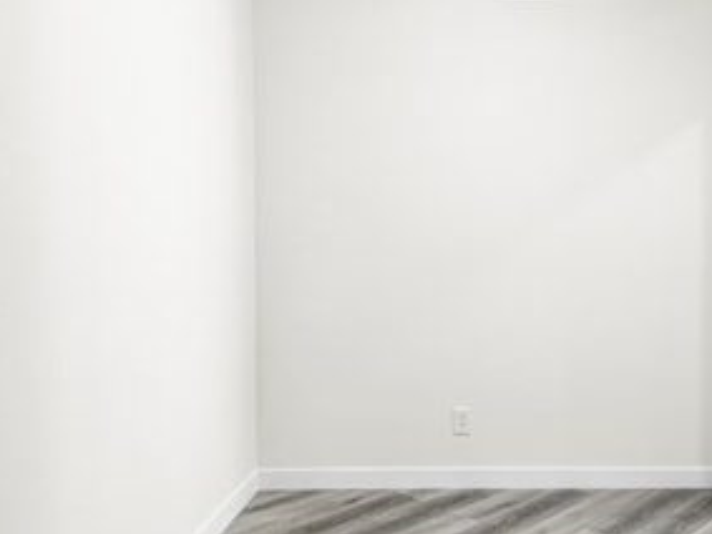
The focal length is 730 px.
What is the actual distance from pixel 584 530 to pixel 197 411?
163cm

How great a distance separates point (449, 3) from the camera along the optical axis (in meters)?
3.52

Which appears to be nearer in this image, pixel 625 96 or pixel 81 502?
pixel 81 502

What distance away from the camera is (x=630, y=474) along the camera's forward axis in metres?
3.44

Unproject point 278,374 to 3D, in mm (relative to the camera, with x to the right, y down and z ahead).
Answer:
(-349, 517, 3679)

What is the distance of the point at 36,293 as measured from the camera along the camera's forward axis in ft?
5.95

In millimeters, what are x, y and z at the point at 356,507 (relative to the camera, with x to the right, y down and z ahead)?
(25, 1085, 3378)

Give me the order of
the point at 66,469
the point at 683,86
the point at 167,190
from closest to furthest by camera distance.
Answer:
the point at 66,469 → the point at 167,190 → the point at 683,86

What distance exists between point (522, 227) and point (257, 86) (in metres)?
1.46

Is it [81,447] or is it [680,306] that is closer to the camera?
[81,447]

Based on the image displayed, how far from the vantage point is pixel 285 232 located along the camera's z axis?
3.65 meters

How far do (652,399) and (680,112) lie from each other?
1424 mm

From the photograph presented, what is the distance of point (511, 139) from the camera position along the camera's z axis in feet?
11.5

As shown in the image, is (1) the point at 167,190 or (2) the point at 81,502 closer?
(2) the point at 81,502

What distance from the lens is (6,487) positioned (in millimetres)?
1705

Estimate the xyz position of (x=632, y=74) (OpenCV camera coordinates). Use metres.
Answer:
(1.37, -0.95, 3.42)

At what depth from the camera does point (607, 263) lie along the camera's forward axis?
3.44 m

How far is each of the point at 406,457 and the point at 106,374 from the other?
1.84 m

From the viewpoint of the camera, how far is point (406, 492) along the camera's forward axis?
3550 millimetres

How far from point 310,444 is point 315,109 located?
163 centimetres

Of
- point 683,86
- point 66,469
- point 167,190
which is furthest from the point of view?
point 683,86

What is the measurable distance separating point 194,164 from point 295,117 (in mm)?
896

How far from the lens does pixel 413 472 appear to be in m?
3.61
